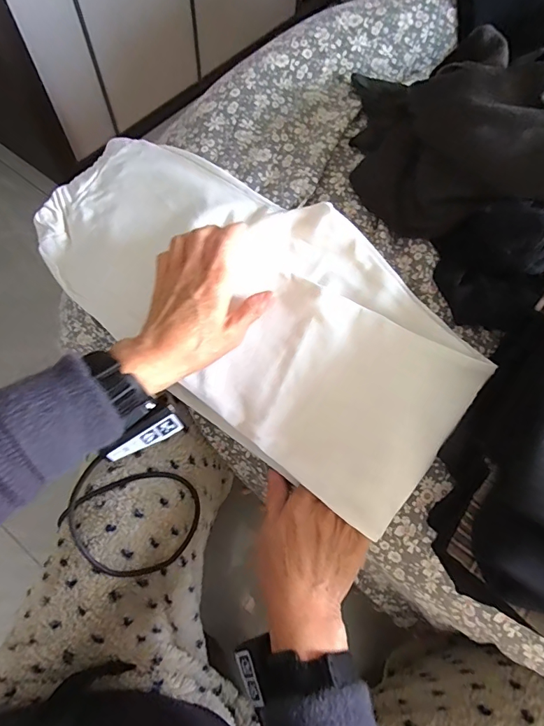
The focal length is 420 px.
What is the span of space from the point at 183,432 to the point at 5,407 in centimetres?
17.8

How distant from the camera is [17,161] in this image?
4.539ft

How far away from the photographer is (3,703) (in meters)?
0.362

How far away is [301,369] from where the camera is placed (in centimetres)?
38.5

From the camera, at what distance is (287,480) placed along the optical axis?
38.2cm

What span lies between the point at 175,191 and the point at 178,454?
267 mm

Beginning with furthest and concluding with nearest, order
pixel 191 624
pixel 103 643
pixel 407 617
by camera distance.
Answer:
1. pixel 407 617
2. pixel 191 624
3. pixel 103 643

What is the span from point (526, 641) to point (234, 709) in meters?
0.277

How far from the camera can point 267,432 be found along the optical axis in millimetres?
372

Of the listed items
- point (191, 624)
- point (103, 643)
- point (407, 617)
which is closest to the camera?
point (103, 643)

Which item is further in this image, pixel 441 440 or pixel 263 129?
pixel 263 129

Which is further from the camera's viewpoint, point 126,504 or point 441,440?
point 126,504

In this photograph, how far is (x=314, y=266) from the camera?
414mm

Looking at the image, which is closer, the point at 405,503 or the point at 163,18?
the point at 405,503

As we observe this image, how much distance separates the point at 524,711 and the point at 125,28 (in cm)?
147.3

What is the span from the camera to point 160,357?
32.3 centimetres

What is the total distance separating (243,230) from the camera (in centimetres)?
39.2

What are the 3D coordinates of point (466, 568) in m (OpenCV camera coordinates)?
(0.145, 0.153, 0.311)

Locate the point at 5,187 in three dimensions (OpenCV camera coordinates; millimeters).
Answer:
(-860, -567, 1351)

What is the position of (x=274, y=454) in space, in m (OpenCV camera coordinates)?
(0.002, 0.081, 0.369)

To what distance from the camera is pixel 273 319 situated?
390mm

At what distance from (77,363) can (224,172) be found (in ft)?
0.863

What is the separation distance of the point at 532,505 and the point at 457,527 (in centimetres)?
7.4
